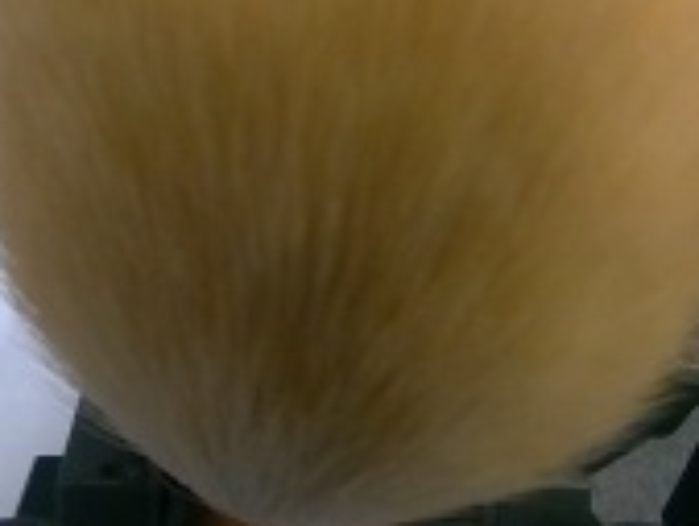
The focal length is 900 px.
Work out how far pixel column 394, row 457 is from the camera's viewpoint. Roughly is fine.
7 cm.

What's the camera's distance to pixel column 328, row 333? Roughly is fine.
6 cm.

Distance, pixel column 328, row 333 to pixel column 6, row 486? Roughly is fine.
20 cm.

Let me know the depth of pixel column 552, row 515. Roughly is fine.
8 cm.

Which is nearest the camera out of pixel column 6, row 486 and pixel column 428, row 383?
Pixel column 428, row 383.

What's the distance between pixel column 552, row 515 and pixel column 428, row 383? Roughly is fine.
3 cm.

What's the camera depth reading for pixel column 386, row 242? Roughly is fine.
6 cm.

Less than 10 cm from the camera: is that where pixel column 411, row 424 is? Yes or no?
Yes.

